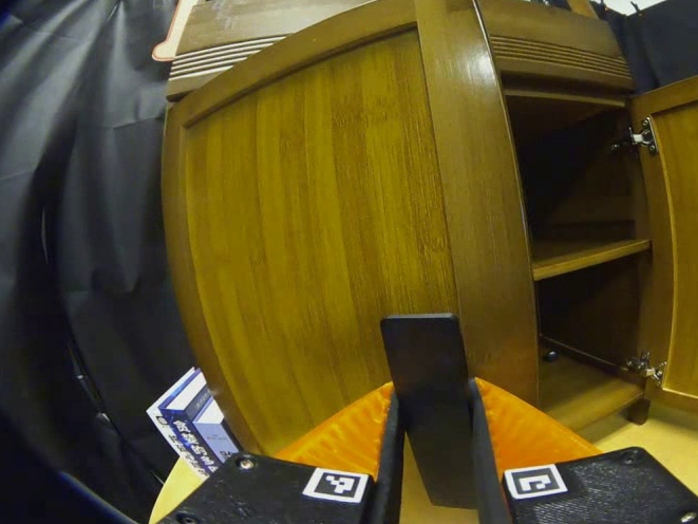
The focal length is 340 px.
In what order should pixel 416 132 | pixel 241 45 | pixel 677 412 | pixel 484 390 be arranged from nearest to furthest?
pixel 484 390, pixel 416 132, pixel 241 45, pixel 677 412

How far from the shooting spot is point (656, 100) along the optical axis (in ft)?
0.753

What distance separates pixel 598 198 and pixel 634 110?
0.172 m

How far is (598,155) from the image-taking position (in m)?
0.374

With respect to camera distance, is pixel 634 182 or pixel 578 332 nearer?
pixel 634 182

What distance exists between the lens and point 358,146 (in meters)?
0.165

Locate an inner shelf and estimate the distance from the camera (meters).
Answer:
(588, 256), 0.305 meters

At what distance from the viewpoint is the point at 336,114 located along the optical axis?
16.9 centimetres

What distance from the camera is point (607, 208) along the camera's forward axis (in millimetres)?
383

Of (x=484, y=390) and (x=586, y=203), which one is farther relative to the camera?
(x=586, y=203)

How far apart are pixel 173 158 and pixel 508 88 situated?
0.326 metres

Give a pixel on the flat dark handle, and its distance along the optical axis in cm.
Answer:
(423, 365), 12.4 cm

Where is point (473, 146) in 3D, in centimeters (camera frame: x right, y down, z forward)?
(5.6, -6.1, 14.0)

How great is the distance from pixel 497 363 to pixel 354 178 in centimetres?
12.7

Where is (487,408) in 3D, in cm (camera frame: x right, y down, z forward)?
(4.8, 6.5, 11.0)

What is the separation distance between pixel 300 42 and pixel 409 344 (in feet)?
0.663

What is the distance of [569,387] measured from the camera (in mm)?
457

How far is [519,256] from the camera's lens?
13.5 cm

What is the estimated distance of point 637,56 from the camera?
0.621m
